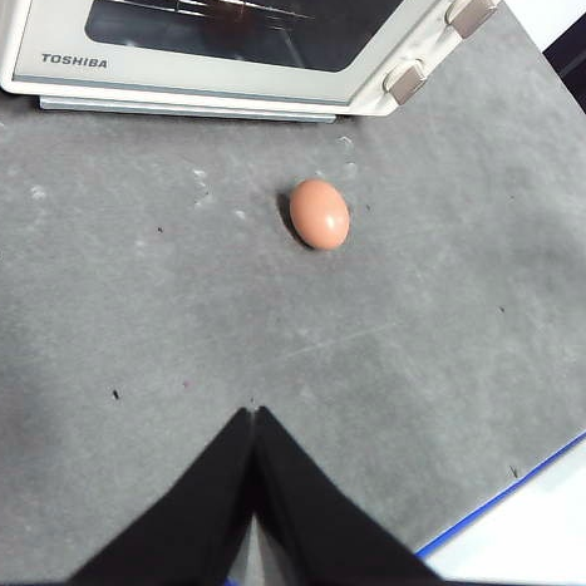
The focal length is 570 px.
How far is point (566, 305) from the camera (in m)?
0.615
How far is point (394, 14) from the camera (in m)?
0.431
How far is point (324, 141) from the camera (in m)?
0.539
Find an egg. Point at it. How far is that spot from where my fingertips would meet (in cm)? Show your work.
Where the fingertips would meet: at (258, 422), depth ≈ 12.3 cm
Egg: at (318, 210), depth ≈ 43.4 cm
Ahead = object depth - fingertip depth = 43.4 - 12.3 = 31.1 cm
Right of the fingertips ≈ 4.8 cm
Down from the fingertips ≈ -8.7 cm
Total distance = √(ahead² + right² + down²) = √(31.1² + 4.8² + (-8.7)²) = 32.6 cm
